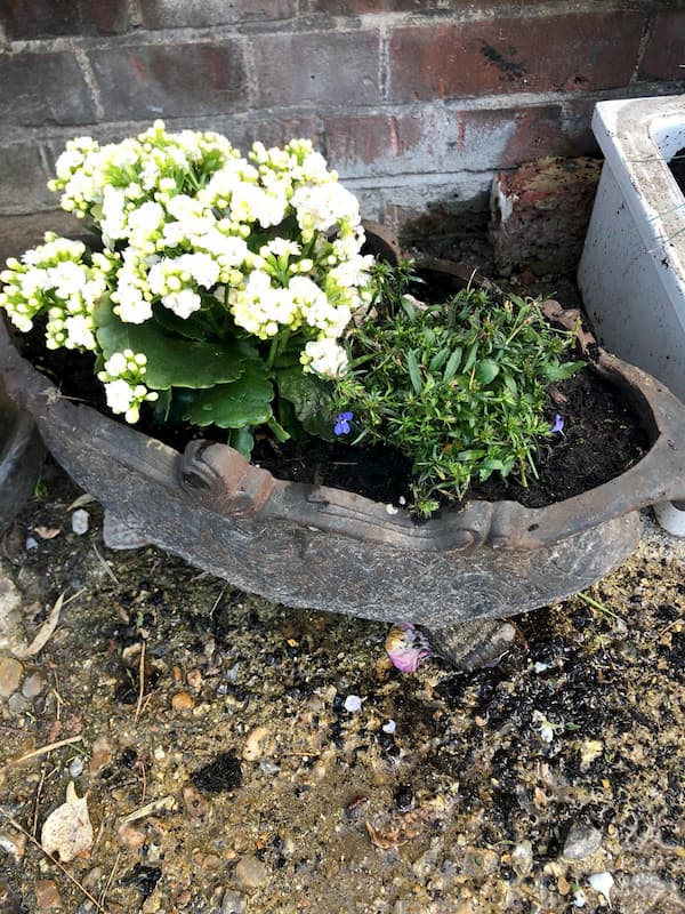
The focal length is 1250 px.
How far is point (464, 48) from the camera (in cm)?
88.0
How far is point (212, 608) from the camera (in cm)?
85.6
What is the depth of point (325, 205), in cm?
67.3
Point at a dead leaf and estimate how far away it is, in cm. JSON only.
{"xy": [67, 827], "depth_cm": 77.0}
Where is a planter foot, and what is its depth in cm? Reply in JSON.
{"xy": [473, 642], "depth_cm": 81.6}
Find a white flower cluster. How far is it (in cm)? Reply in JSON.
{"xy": [126, 384], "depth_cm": 65.9}
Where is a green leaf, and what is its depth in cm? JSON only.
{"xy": [169, 353], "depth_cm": 69.6}
